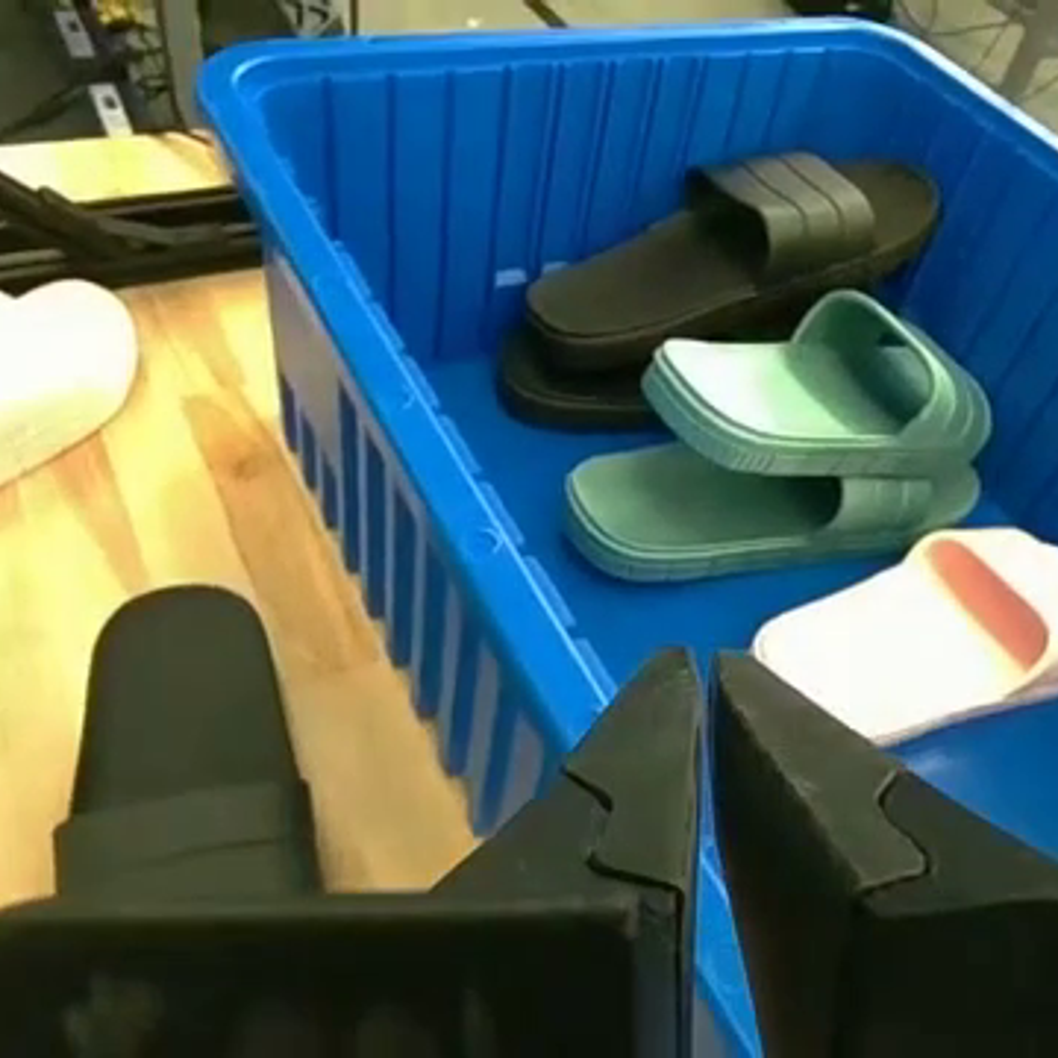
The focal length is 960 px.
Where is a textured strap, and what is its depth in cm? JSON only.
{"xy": [786, 210], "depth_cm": 55.0}
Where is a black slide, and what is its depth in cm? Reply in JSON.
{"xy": [189, 797], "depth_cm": 34.6}
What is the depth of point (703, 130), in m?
0.59
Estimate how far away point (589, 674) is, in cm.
25.1
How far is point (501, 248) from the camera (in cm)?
57.5
